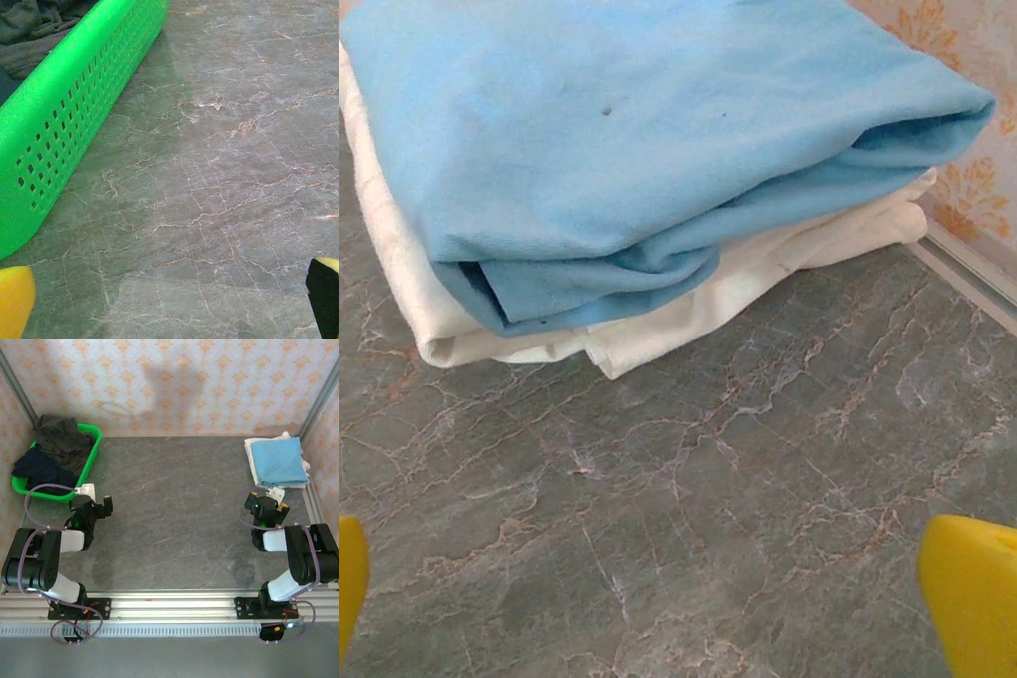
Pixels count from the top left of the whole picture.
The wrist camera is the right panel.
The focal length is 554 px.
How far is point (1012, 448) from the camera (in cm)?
17.7
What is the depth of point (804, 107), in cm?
17.3
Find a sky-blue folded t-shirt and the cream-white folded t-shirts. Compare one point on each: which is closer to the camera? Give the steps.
Sky-blue folded t-shirt: pixel (636, 141), depth: about 17.1 cm
Cream-white folded t-shirts: pixel (749, 289), depth: about 21.7 cm
Compare the depths: 17.1 < 21.7
Answer: sky-blue folded t-shirt
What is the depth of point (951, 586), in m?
0.09
